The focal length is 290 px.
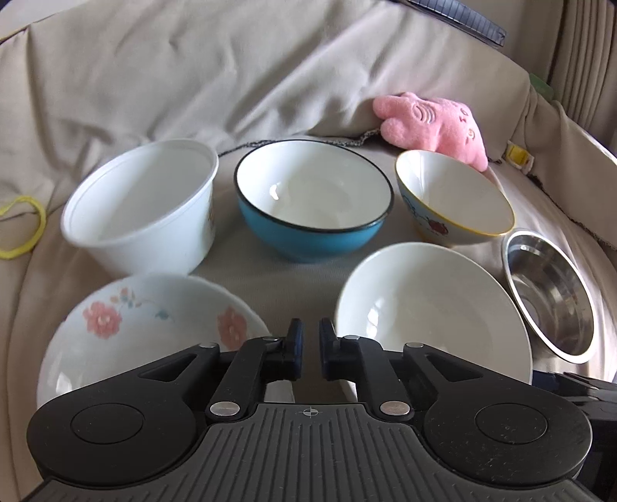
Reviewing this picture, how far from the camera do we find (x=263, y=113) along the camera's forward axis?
385 millimetres

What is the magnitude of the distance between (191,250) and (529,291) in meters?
0.375

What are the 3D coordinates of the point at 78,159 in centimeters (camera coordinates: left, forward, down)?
(35.4, 32.1, -14.6)

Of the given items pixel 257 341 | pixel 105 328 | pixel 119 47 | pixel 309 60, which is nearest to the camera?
pixel 257 341

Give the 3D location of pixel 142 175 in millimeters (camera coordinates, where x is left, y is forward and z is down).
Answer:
(168, 249, -80)

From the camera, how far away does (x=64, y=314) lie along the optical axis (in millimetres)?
207

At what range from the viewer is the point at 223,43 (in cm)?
29.4

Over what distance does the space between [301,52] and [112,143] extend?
305 millimetres

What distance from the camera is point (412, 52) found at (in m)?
0.388

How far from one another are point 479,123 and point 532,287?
441 millimetres

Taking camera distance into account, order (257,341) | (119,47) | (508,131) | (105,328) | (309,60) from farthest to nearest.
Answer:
(508,131)
(309,60)
(119,47)
(105,328)
(257,341)

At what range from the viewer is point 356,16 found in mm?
317

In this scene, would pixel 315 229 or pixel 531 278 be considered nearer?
pixel 315 229

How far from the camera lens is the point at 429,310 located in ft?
0.827

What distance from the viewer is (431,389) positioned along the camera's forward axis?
2.61 inches

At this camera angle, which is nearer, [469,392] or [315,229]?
[469,392]

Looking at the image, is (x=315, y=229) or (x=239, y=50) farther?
(x=239, y=50)

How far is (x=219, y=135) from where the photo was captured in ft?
1.262

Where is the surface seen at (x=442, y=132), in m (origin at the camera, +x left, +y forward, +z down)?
(-0.227, 0.425, -0.207)

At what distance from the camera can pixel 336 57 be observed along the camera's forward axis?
354 millimetres

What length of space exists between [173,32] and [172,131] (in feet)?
0.486

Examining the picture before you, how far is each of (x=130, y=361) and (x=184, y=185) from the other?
0.545ft

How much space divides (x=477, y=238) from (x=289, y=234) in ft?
0.616
